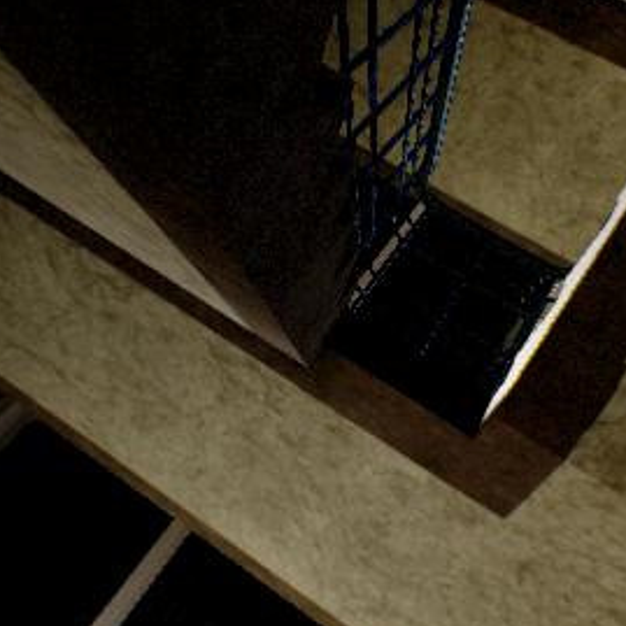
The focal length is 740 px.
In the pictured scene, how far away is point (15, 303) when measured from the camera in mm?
3733

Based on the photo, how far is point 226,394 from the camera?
10.5ft

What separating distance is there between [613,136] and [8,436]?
4544mm

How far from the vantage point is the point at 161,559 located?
4378 millimetres

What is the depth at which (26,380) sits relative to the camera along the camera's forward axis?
429cm

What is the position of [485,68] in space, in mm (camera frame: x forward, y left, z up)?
(5414, -1275, 1827)

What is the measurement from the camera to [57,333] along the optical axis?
12.1ft

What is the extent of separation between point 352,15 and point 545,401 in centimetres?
425

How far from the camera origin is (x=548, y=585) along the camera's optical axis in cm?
285

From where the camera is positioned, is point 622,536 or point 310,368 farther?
point 310,368

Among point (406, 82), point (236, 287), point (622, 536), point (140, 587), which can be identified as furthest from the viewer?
point (140, 587)

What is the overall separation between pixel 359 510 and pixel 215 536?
133 centimetres

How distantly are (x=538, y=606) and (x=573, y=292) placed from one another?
138 cm

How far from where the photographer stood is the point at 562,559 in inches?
107

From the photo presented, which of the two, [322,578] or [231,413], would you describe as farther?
[322,578]

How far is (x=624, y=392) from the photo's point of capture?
2.28m

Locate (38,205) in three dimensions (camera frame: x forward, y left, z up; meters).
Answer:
(3.03, 1.14, 0.45)

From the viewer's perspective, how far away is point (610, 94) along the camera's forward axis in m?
5.08

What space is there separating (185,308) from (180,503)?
1690mm

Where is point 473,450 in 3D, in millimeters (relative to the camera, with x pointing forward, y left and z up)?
(2572, -538, -452)

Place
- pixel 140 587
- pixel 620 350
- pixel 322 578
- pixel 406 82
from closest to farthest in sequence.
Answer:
pixel 406 82 → pixel 620 350 → pixel 322 578 → pixel 140 587

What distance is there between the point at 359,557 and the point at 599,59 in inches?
143

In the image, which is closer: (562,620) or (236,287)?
(236,287)
